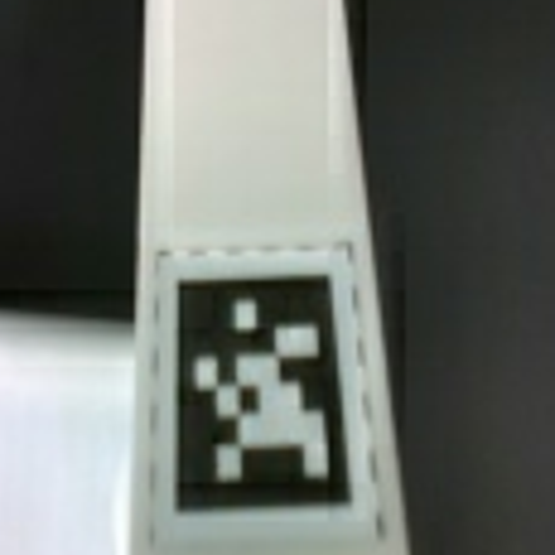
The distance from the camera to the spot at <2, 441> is 20.6 centimetres.
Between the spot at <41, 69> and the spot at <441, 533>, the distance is 14.0 centimetres.
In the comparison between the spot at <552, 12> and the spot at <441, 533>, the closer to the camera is the spot at <441, 533>.
